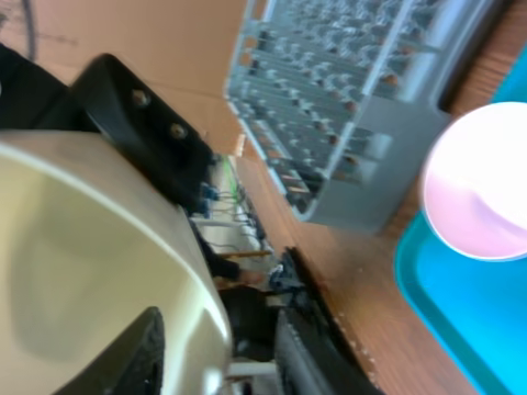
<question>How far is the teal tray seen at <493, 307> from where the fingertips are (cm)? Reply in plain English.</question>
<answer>The gap between the jaw tips and the teal tray seen at <493, 307> is about 31.7 cm.</answer>
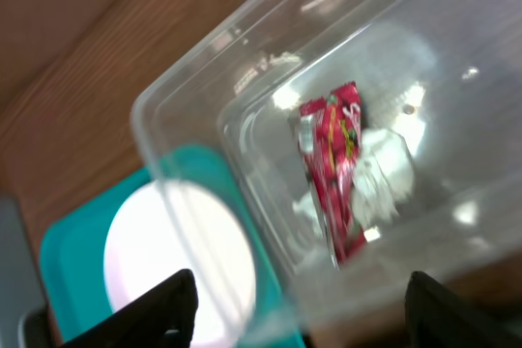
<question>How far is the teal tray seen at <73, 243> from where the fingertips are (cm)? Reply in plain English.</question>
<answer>The gap between the jaw tips and the teal tray seen at <73, 243> is about 42.0 cm.</answer>
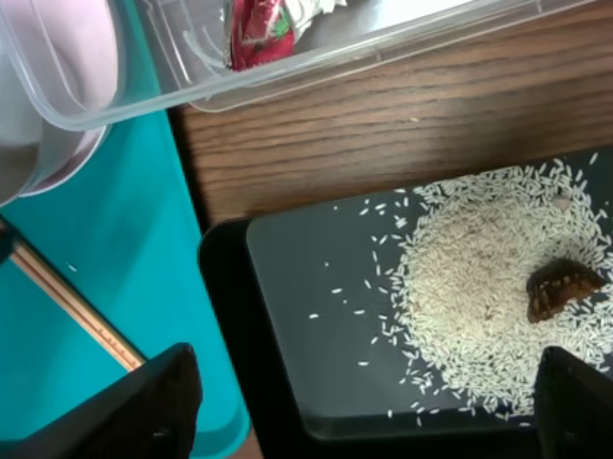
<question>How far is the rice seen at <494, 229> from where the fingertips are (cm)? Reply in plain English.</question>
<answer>The gap between the jaw tips and the rice seen at <494, 229> is about 18.9 cm.</answer>
